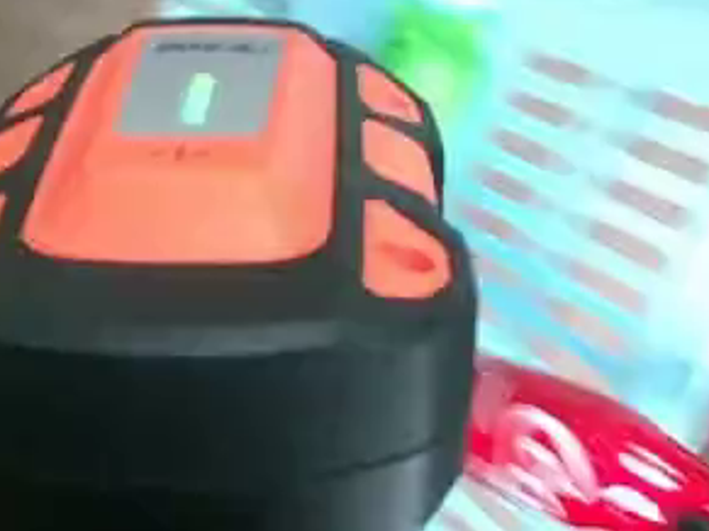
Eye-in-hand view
Q: how far away is the surface at (278, 47) from the surface at (205, 249)
Report lengths in cm. Digits only.
A: 6
Q: Which is the closer of the two, the surface at (303, 230) or the surface at (559, 227)?
A: surface at (303, 230)
Q: How far does the surface at (18, 354) lie from the point of view of this shot (cm)? Digits only.
A: 9
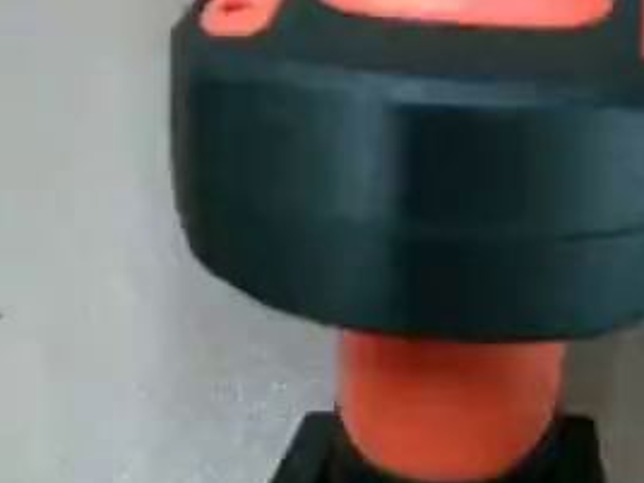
Q: how far away is the surface at (313, 335) from the surface at (409, 291)
Report lengths in cm. Digits only.
A: 11
Q: Which is the closer of the two, the surface at (409, 291) or the surface at (68, 402)?
A: surface at (409, 291)
Q: How far does the surface at (416, 409) lie from the point of view of this shot (cm)? Digits only.
A: 11
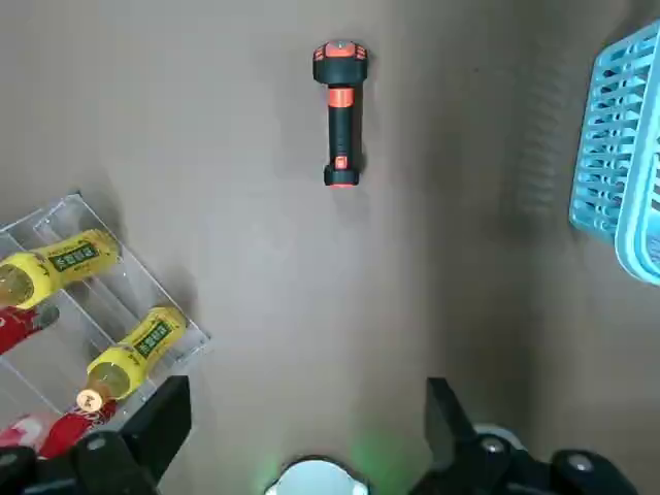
Q: how far away is the surface at (482, 204) from the surface at (516, 439)
Report lengths in cm. Digits only.
A: 43
Q: How far does the surface at (622, 415) lie from the point of view of this shot (cm)? Digits only.
A: 69
